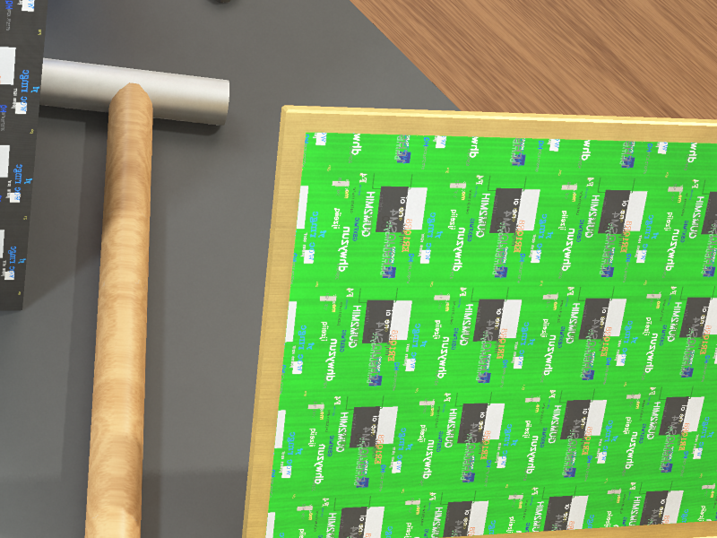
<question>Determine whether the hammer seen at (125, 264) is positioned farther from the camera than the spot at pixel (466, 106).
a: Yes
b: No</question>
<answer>b</answer>
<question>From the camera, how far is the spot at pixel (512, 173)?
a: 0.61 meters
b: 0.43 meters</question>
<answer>a</answer>
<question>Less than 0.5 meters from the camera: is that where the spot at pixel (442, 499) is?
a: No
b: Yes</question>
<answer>a</answer>
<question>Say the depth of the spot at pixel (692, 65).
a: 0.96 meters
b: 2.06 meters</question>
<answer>b</answer>
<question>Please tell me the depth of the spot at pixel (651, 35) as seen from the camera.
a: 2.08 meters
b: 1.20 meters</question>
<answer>a</answer>
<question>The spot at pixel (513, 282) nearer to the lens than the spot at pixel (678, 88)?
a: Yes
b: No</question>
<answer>a</answer>
